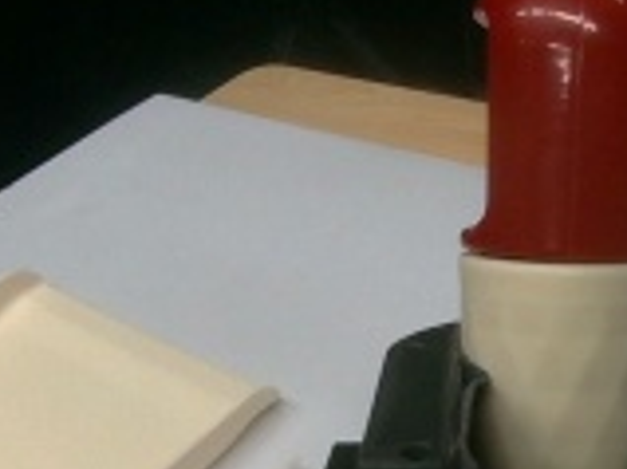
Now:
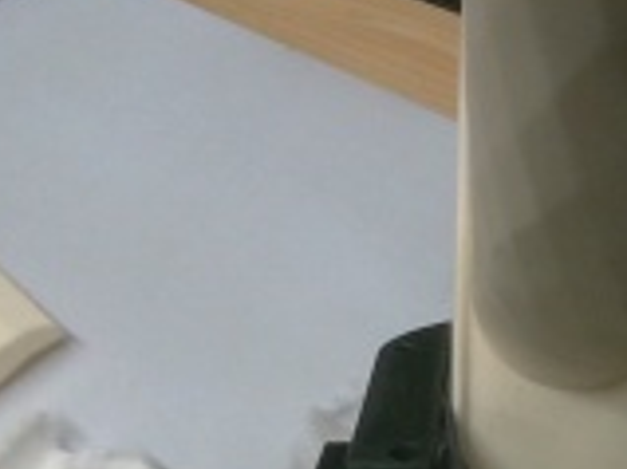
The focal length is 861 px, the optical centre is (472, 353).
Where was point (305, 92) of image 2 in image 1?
[420, 179]
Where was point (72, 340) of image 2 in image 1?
[283, 404]
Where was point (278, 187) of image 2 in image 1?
[428, 255]
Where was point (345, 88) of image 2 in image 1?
[456, 172]
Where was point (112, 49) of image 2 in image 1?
[219, 164]
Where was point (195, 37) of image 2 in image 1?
[297, 146]
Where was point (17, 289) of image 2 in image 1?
[214, 366]
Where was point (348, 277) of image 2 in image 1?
hidden
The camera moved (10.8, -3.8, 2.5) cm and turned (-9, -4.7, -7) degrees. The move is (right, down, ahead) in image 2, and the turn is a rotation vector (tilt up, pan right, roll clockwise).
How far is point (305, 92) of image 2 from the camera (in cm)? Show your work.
In image 1: (420, 179)
Lens distortion: small
Without the rotation = (420, 179) rotated by (9, 4.7, 7) degrees = (521, 32)
Disparity in x = 521 − 305 = 216 px
Pixels from centre = 521 − 472 = 49 px
Depth = (focal length × move right − pixels from centre × move ahead) / disparity = (861 × 10.8 − 49 × 2.5) / 216 = (9298.8 − 122.5) / 216 = 9176.3 / 216 = 42.5 cm
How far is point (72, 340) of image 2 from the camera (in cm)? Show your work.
In image 1: (283, 404)
Lens distortion: small
Without the rotation = (283, 404) rotated by (9, 4.7, 7) degrees = (359, 250)
Disparity in x = 359 − 72 = 287 px
Pixels from centre = 359 − 472 = -113 px
Depth = (focal length × move right − pixels from centre × move ahead) / disparity = (861 × 10.8 − (-113) × 2.5) / 287 = (9298.8 − (-282.5)) / 287 = 9581.3 / 287 = 33.4 cm
